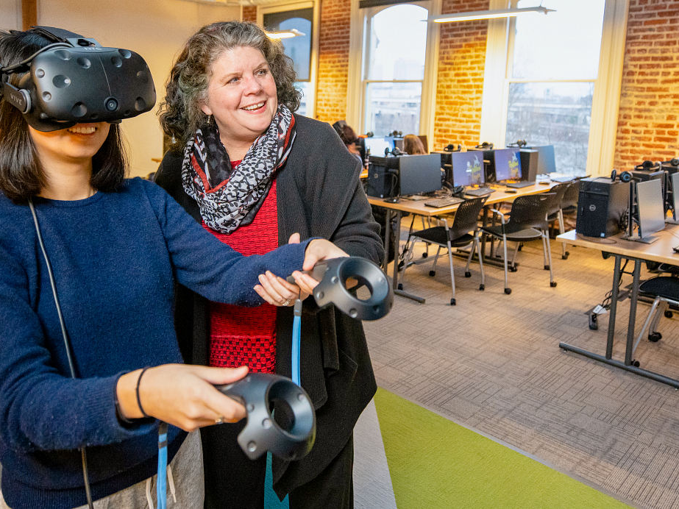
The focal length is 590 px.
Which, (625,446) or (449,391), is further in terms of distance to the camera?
(449,391)

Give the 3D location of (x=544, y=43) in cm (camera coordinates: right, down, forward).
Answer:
(254, -261, 717)

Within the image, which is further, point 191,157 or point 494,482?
point 494,482

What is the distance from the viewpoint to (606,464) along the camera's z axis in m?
2.56

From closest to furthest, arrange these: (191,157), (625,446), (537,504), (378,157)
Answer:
(191,157), (537,504), (625,446), (378,157)

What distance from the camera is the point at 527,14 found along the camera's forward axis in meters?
6.58

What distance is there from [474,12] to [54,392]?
22.5 ft

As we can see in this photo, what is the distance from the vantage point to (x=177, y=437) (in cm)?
97

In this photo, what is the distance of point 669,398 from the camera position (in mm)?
3187

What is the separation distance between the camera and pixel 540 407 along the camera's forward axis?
3058mm

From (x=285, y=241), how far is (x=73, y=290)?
53cm

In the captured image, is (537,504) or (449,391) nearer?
(537,504)

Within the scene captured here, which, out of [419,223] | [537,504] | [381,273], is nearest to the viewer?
[381,273]

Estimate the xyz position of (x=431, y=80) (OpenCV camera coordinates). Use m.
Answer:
(1.30, -2.45, 8.21)

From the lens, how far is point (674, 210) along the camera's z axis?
14.0ft

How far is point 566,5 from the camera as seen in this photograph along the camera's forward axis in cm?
685

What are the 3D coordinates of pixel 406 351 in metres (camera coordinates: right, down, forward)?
(0.43, 0.62, 3.74)

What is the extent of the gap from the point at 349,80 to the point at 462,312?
19.4 ft

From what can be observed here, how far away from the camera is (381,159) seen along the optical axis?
5.05 meters

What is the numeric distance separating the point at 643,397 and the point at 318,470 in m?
2.56

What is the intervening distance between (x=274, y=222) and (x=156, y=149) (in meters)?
10.3

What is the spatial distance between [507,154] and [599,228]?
2818 millimetres

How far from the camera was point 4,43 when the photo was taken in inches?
33.7
